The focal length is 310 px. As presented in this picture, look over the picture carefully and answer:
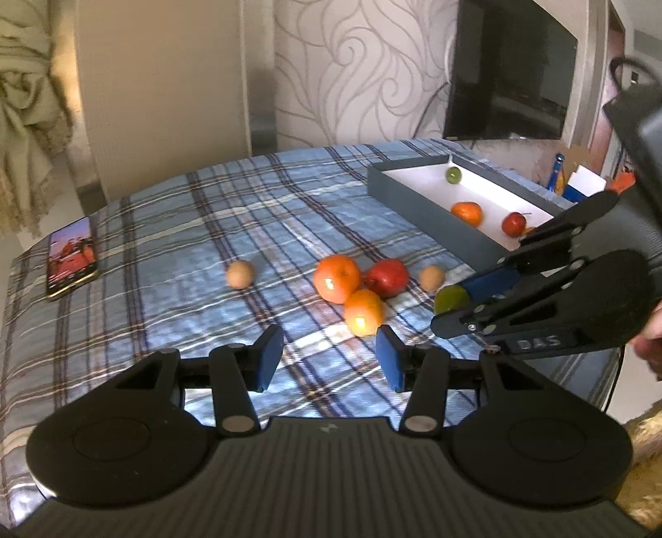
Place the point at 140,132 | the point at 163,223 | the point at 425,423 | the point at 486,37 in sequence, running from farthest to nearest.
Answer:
1. the point at 486,37
2. the point at 140,132
3. the point at 163,223
4. the point at 425,423

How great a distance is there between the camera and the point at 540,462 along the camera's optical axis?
0.038 m

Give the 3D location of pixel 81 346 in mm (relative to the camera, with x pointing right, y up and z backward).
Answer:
(-216, -75, -195)

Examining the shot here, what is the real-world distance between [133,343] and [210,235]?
155mm

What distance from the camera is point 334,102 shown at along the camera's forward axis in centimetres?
61.9

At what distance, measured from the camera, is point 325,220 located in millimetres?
353

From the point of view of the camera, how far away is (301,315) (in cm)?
24.1

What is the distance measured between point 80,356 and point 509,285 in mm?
340

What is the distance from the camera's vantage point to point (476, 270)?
11.01 inches

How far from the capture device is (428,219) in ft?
1.056

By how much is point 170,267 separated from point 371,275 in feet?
0.648

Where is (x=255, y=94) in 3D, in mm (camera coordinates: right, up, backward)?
(-130, 290, -476)

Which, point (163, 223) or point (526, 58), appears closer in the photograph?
point (163, 223)

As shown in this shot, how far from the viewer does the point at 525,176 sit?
122.7 centimetres

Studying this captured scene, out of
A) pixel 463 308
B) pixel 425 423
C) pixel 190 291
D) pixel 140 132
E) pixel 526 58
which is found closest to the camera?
pixel 425 423

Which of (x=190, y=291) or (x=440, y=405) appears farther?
(x=190, y=291)

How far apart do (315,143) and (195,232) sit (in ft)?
1.366

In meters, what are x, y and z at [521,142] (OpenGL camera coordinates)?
(0.816, 0.500, -1.069)

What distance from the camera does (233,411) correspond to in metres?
0.065

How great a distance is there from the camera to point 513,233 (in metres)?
0.321

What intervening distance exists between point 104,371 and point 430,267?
287mm

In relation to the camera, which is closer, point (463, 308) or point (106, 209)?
point (463, 308)

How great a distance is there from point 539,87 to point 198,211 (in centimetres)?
117.6
